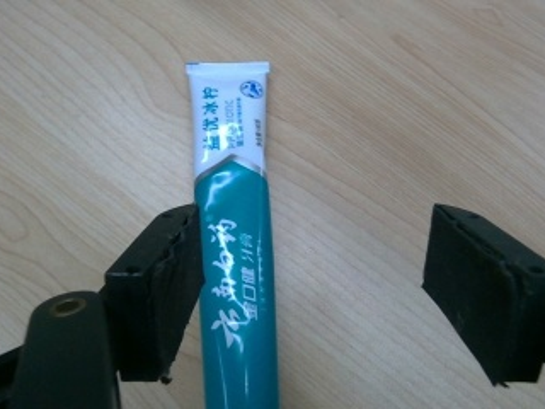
distance from the surface at <269, 241> to the surface at <343, 201> is roughly 49 mm
Measured from the camera, the surface at <343, 201> is 194 mm away.
By my estimate, the surface at <327, 67> is 221 mm from the camera.
From the viewpoint, the surface at <220, 263> is farther than the surface at <77, 326> by approximately 96 mm.
From the lens, the surface at <172, 58> is about 219 mm away.
The distance from the camera to the surface at <413, 87> is 219 mm.
Looking through the camera, the surface at <269, 241> is about 169 mm away.
